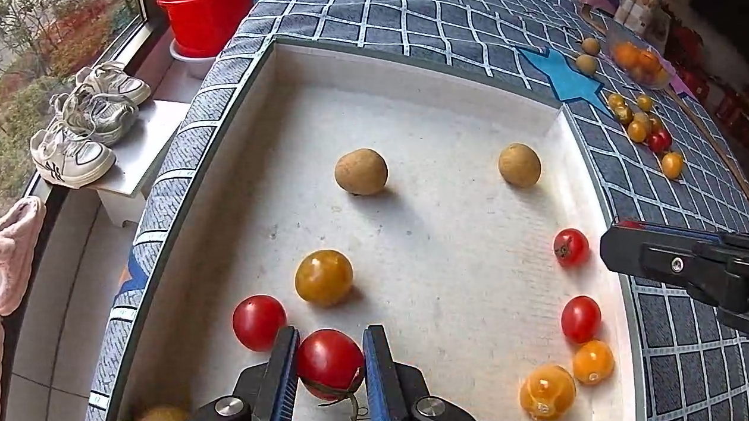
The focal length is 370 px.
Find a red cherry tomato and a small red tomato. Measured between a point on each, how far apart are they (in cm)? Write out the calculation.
Red cherry tomato: pixel (260, 317), depth ≈ 13.1 cm
Small red tomato: pixel (580, 317), depth ≈ 14.3 cm
Offset in the image plane ≈ 14.5 cm
Depth offset = 14.3 - 13.1 = 1.2 cm
Total distance = sqrt(offset in the image plane^2 + depth offset^2) = sqrt(14.5^2 + 1.2^2) = 14.5 cm
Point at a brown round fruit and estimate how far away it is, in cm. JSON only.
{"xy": [521, 167], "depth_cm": 18.8}
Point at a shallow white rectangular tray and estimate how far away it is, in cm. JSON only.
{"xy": [464, 285], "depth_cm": 16.5}
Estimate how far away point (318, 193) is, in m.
0.187
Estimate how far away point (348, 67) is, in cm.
21.9
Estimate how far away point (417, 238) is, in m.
0.177
